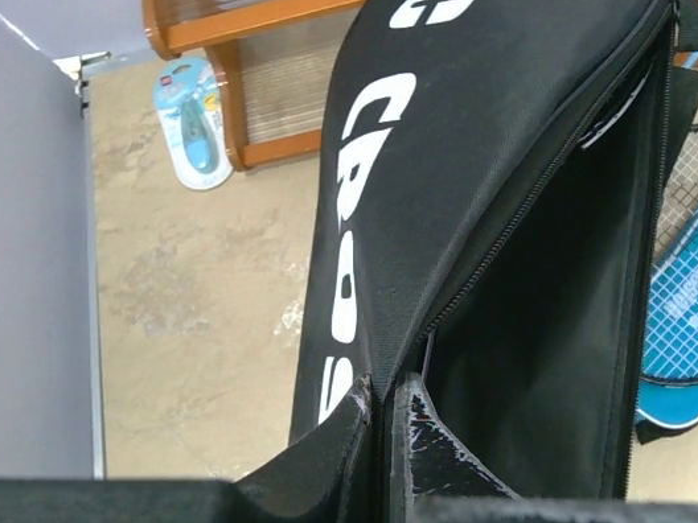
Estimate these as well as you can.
Given pixel (237, 114) and pixel (364, 287), return the one farther from the camera. Answer in a sentence.

Of pixel (237, 114) and pixel (364, 287), the camera is farther from pixel (237, 114).

What's the distance from my viewpoint to pixel (78, 24)? Tell me briefly.

Along the camera's viewing axis, pixel (78, 24) is 683 mm out.

How far away does pixel (690, 144) sit from the point where this was shot? Tell me briefly.

The camera depth at pixel (690, 144) is 514 mm.

Please report the distance between the lens and pixel (44, 153). Answer in a sentence.

The estimated depth of pixel (44, 153) from the camera is 669 mm.

What is the direct line distance between pixel (690, 144) and pixel (44, 153)? Answer in a sentence.

A string stretched from pixel (690, 144) to pixel (44, 153) would measure 676 mm.

From this vantage point, how far off is pixel (159, 244)? Tell me briefly.

The range from the camera to pixel (159, 244) is 634 mm.

What's the distance from my viewpoint to pixel (90, 235)? Tell me briefly.

The distance from the camera to pixel (90, 235) is 659 mm.

